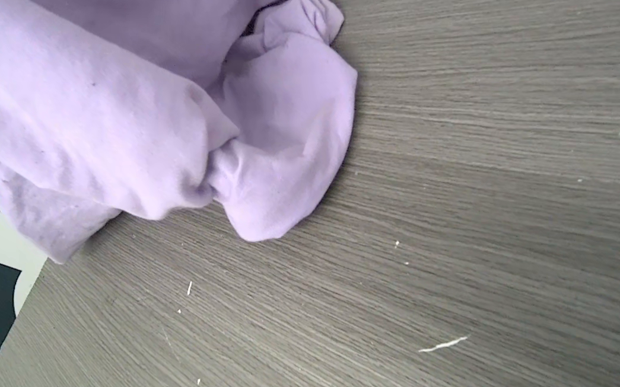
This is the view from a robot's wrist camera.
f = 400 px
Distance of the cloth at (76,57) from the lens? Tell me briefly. Depth: 184 millimeters.
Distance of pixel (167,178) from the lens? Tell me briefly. Depth: 205 millimeters.
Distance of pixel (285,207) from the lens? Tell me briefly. Depth: 241 millimeters.
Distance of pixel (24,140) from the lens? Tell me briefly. Depth: 198 millimeters.
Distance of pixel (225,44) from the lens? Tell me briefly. Depth: 321 millimeters.
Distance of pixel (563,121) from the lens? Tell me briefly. Depth: 211 millimeters.
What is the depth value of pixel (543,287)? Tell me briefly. 182 millimeters.
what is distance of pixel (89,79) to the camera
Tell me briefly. Close to 185 millimeters.
